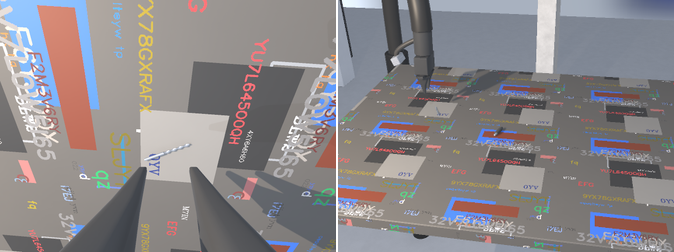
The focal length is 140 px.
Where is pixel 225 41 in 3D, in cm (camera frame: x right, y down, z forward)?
(5.1, -7.6, 12.8)

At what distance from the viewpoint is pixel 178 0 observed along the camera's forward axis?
119mm

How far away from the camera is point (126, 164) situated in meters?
0.186

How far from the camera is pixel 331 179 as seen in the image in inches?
7.19

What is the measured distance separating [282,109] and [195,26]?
4.76 inches

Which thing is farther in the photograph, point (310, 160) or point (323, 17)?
point (310, 160)

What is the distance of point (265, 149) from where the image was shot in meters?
0.170

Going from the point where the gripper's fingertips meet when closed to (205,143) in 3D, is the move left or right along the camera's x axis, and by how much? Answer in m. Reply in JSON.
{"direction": "right", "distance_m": 0.044}

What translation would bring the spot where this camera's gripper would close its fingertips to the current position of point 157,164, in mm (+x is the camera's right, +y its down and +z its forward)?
(-13, 18, 80)

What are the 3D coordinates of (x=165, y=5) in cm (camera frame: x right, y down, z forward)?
(-0.2, -10.1, 12.0)

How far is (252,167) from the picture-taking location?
180 millimetres

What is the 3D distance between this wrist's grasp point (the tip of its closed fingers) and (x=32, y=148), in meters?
0.189

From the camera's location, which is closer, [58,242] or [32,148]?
[32,148]

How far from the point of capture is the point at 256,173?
184 millimetres

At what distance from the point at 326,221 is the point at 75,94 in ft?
1.249

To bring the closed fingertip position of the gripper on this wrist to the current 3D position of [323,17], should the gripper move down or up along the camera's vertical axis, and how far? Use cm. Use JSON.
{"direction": "up", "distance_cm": 12.2}

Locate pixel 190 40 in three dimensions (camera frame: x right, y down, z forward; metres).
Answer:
(0.020, -0.077, 0.129)

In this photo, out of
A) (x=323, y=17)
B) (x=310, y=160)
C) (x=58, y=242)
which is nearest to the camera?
(x=323, y=17)

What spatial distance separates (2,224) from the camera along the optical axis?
0.806ft

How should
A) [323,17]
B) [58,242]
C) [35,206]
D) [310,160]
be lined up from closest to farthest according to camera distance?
1. [323,17]
2. [310,160]
3. [35,206]
4. [58,242]

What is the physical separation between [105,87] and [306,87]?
201mm

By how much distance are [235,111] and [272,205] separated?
0.520ft

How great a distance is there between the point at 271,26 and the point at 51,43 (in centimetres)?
19.8

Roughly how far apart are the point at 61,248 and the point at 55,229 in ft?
0.179

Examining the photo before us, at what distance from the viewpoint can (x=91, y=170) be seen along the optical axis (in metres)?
0.193

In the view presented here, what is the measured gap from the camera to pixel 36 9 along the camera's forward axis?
12.5 cm
